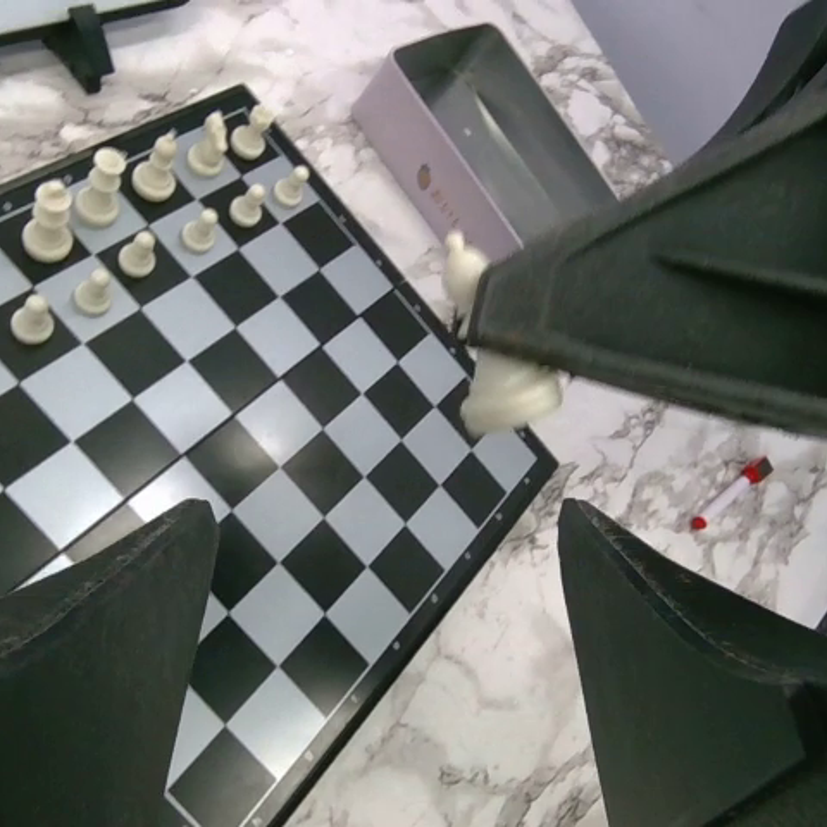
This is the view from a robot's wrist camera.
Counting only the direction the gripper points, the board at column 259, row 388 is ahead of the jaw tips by 16.2 cm.
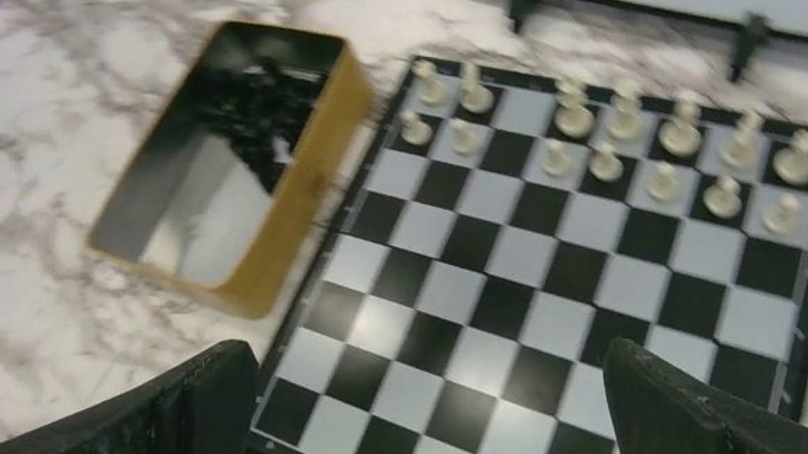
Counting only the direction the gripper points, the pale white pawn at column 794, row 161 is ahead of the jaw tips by 17.5 cm.
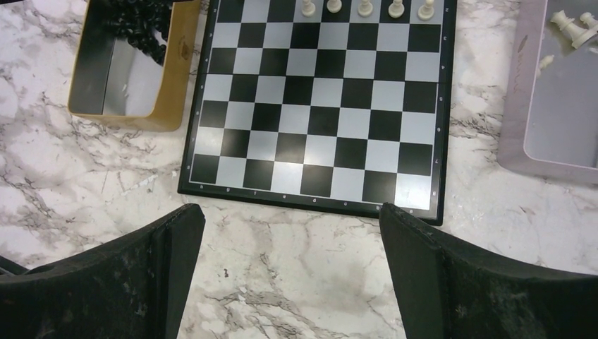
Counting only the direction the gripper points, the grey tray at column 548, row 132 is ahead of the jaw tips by 13.9 cm.
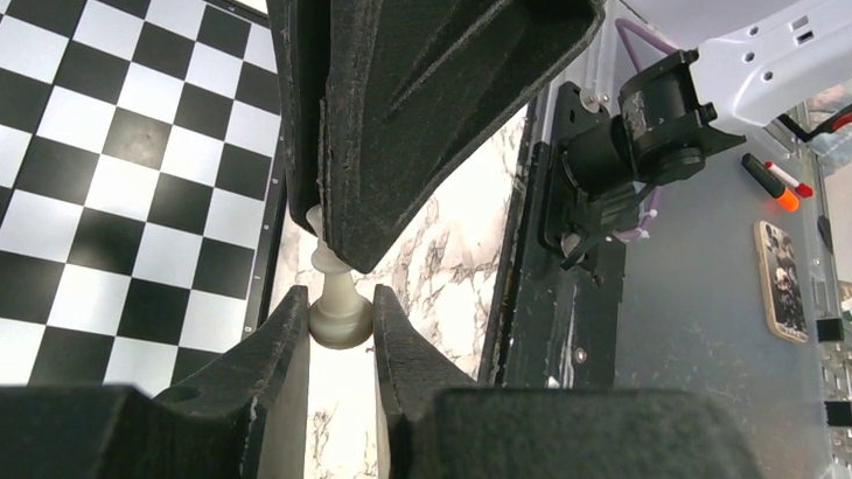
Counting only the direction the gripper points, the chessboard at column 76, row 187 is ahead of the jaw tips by 11.0 cm.
